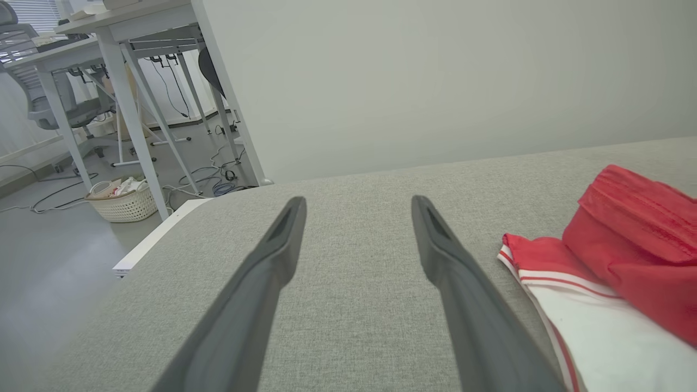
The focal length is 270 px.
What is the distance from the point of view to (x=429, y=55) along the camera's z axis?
578mm

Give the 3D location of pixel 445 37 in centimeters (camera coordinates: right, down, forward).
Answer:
(20.3, -31.4, 55.7)

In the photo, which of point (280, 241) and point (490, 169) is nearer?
point (280, 241)

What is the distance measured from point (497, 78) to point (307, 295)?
59.9cm

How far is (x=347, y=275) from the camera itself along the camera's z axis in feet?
0.901

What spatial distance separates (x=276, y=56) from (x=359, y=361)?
0.637 m

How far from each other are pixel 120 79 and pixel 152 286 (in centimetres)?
93.3

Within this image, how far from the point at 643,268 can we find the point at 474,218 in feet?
0.501

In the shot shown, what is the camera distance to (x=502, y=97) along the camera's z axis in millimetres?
602

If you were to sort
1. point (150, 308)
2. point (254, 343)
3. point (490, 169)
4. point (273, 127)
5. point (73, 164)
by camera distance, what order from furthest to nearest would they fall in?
point (73, 164)
point (273, 127)
point (490, 169)
point (150, 308)
point (254, 343)

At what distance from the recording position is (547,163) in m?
0.412

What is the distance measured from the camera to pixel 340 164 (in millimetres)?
754

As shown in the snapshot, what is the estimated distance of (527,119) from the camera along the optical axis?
2.027ft

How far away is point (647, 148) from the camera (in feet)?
1.330

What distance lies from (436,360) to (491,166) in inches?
12.91

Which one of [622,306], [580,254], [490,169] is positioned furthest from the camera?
[490,169]

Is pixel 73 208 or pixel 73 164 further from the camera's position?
pixel 73 164

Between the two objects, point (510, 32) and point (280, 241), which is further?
point (510, 32)

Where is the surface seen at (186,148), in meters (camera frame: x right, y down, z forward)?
(-1.390, -0.322, 2.249)

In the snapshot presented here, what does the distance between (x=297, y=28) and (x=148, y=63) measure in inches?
99.88

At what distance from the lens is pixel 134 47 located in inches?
45.68

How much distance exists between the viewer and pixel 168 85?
8.326 ft

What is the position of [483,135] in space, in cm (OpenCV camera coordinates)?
(33.0, -12.5, 65.2)
